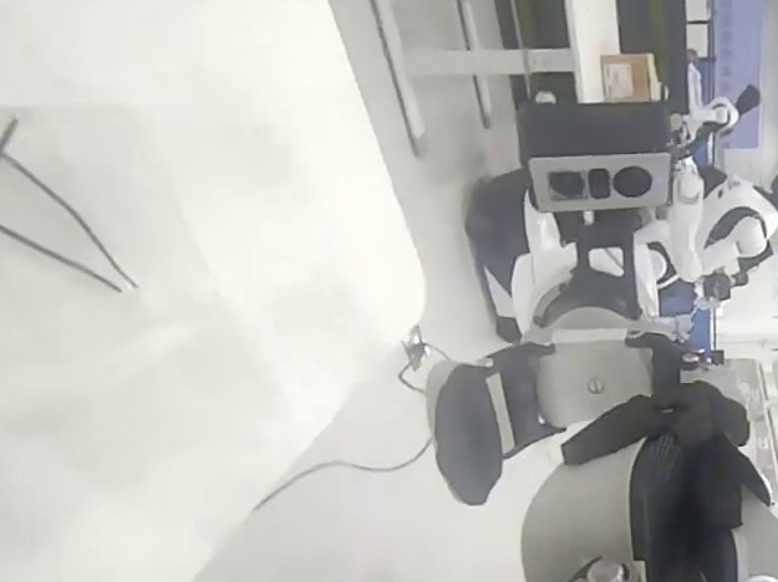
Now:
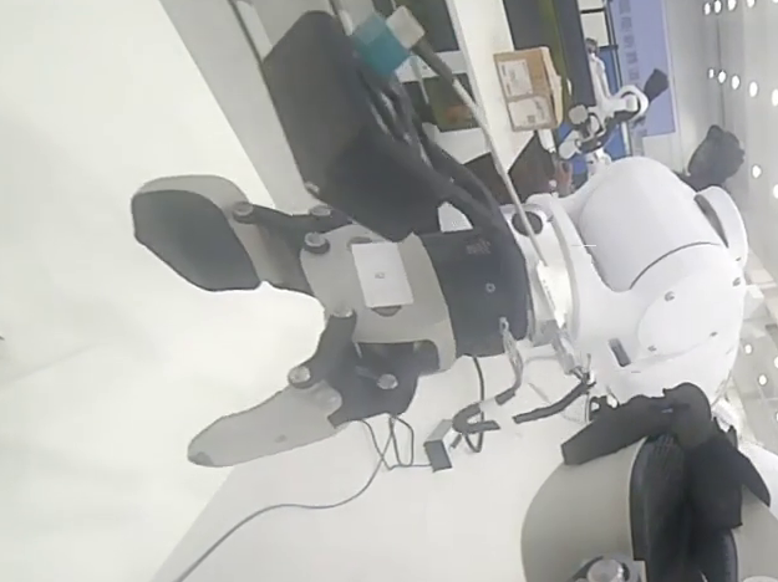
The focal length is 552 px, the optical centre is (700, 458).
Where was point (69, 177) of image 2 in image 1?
[219, 140]
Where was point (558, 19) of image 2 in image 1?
[666, 27]
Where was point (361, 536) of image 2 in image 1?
[405, 503]
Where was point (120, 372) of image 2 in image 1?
[235, 332]
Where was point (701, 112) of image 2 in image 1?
out of view
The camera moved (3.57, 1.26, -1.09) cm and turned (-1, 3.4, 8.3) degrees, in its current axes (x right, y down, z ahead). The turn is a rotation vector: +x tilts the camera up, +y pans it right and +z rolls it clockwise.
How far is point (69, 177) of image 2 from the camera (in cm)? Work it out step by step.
Same point in image 1: (219, 140)
Lens distortion: small
Corrected for the turn = (219, 140) rotated by (1, -3.4, -8.3) degrees = (107, 188)
Parallax in x = 107 − 69 = 38 px
Pixels from centre = 107 − 700 = -593 px
Depth = (focal length × move right − pixels from centre × move ahead) ÷ parallax = (552 × 3.57 − (-593) × (-1.09)) ÷ 38 = (1970.64 − 646.37) ÷ 38 = 1324.27 ÷ 38 = 34.8 cm
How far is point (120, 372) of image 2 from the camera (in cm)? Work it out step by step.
Same point in image 1: (235, 332)
Lens distortion: small
Corrected for the turn = (235, 332) rotated by (1, -3.4, -8.3) degrees = (159, 390)
Parallax in x = 159 − 120 = 39 px
Pixels from centre = 159 − 700 = -541 px
Depth = (focal length × move right − pixels from centre × move ahead) ÷ parallax = (552 × 3.57 − (-541) × (-1.09)) ÷ 39 = (1970.64 − 589.69) ÷ 39 = 1380.95 ÷ 39 = 35.4 cm
